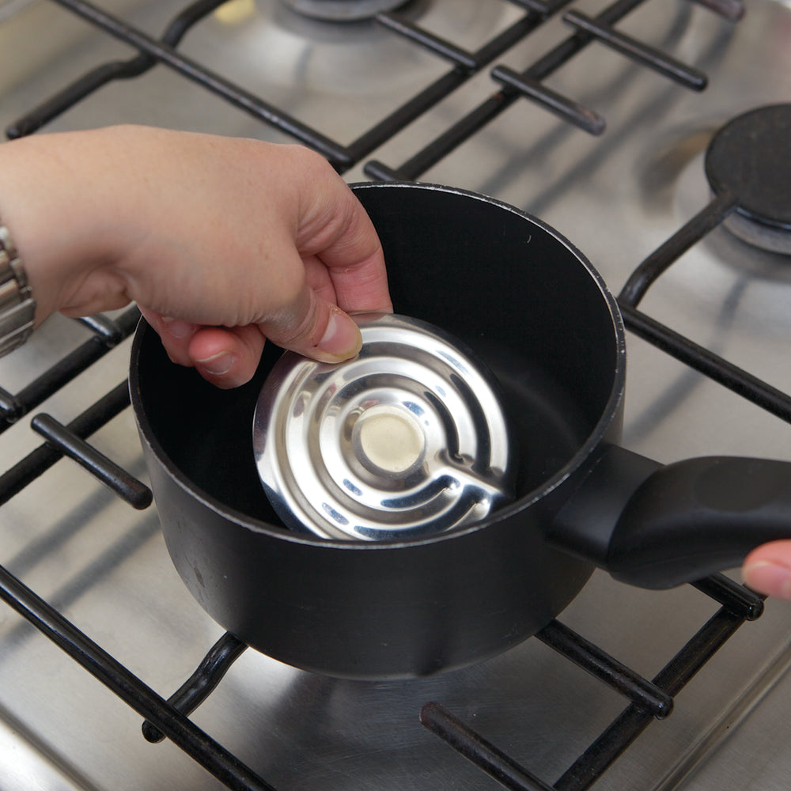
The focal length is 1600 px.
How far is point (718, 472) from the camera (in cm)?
51.1
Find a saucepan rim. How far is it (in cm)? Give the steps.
Pixel: (437, 537)
Endpoints: (180, 486), (623, 347)
Apparent span = sqrt((623 - 180)**2 + (486 - 347)**2) = 464 px
True span ~ 15.2 cm
Distance = focal length * true span / apparent span = 1600 * 15.2 / 464 = 52.4 cm
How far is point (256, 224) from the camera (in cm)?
58.4
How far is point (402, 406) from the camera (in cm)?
64.5
